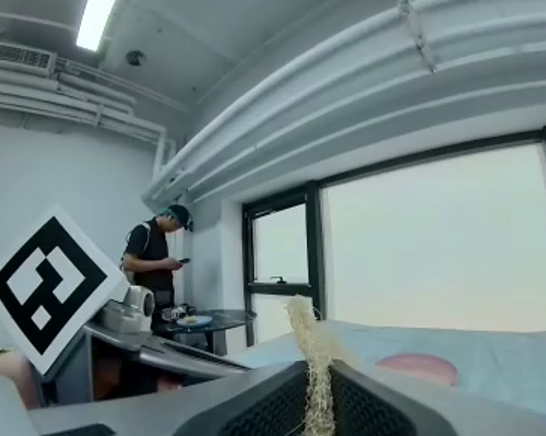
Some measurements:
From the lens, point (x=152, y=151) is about 291 cm away.
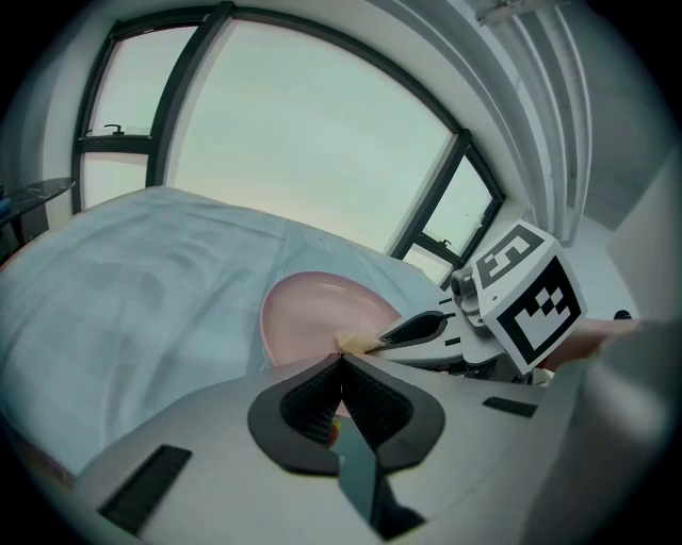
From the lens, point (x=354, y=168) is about 85 cm away.
